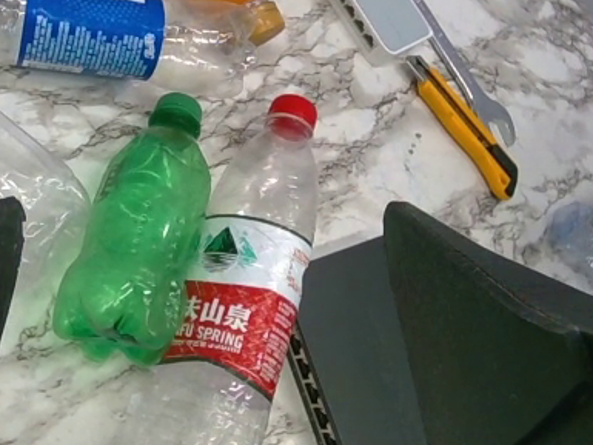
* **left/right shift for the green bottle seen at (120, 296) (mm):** left: 42
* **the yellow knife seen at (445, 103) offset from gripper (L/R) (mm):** right: 188
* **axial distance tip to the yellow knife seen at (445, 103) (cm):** 26.6
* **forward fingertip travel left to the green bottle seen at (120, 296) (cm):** 3.7
